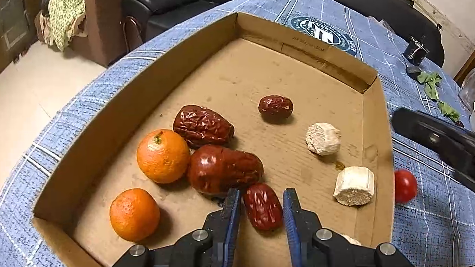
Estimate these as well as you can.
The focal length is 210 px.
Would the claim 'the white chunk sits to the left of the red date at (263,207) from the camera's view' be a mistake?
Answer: yes
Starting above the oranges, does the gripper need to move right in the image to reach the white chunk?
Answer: yes
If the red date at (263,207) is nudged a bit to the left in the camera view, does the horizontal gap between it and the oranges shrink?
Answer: yes
